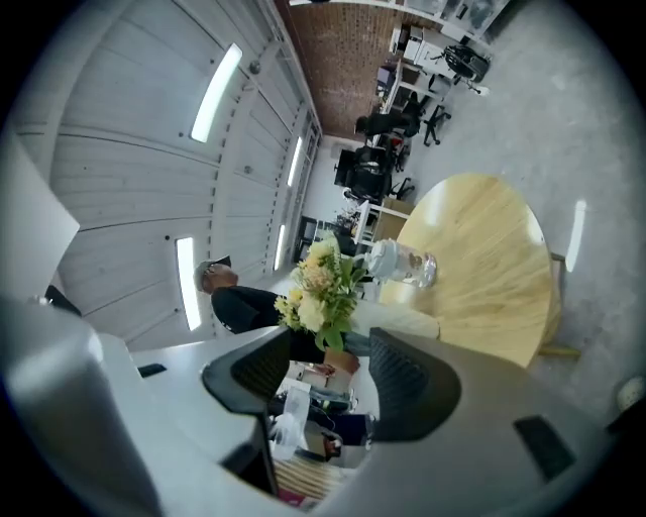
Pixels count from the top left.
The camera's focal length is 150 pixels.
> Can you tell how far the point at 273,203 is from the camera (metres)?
3.680 metres
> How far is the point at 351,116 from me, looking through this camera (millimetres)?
3218 millimetres
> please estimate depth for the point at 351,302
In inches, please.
9.8 inches
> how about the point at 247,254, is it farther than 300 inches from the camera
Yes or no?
no
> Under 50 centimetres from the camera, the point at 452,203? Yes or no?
yes
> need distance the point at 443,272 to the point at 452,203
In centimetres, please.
16.0 centimetres
